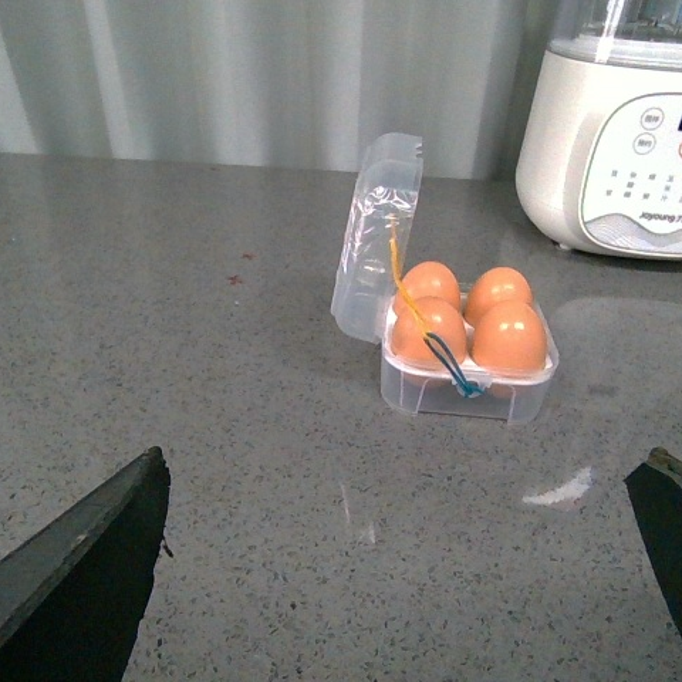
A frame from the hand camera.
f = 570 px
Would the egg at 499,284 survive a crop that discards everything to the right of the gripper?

no

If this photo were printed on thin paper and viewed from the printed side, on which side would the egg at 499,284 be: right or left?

right

